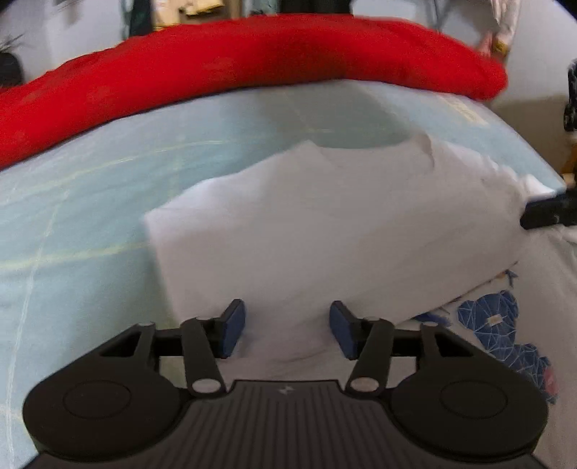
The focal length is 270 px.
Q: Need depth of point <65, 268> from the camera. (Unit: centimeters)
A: 18.4 cm
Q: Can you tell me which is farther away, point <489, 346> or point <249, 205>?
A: point <249, 205>
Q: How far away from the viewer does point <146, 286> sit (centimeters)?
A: 17.6 cm
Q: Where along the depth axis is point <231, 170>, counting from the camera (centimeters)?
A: 27.0 cm
